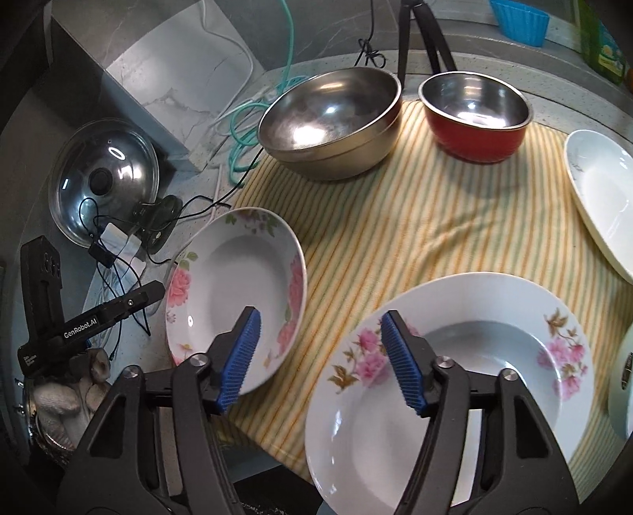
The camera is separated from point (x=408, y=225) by 187 mm.
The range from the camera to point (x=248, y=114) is 491 mm.
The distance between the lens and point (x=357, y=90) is 216 mm.
